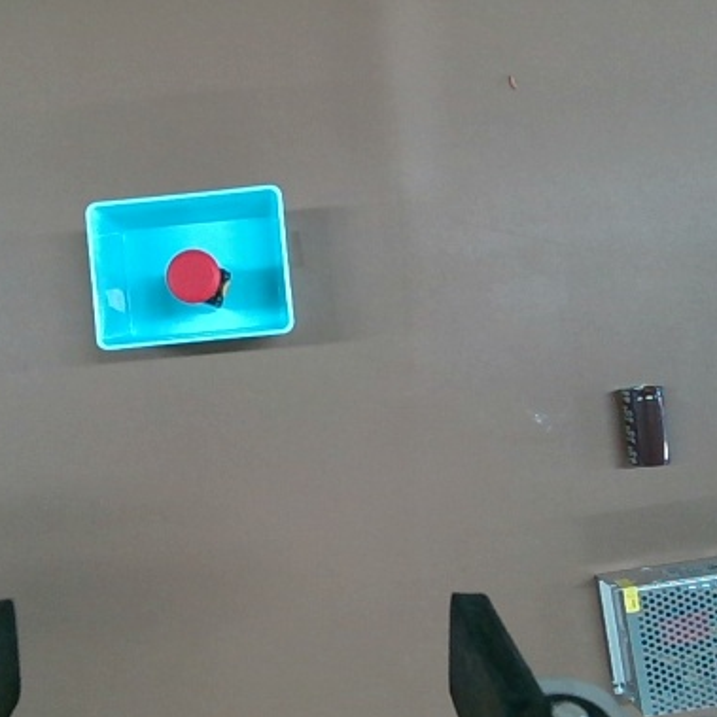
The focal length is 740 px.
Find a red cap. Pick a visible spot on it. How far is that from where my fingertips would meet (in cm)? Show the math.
Where the fingertips would meet: at (237, 614), depth ≈ 16.4 cm
Red cap: at (192, 277), depth ≈ 52.2 cm
Forward = object depth - fingertip depth = 52.2 - 16.4 = 35.8 cm
Right of the fingertips ≈ -5.5 cm
Down from the fingertips ≈ -10.5 cm
Straight-line distance = sqrt(forward^2 + right^2 + down^2) = sqrt(35.8^2 + (-5.5)^2 + (-10.5)^2) = 37.7 cm
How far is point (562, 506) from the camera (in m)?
0.589
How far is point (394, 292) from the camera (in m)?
0.597
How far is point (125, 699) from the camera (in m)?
0.594
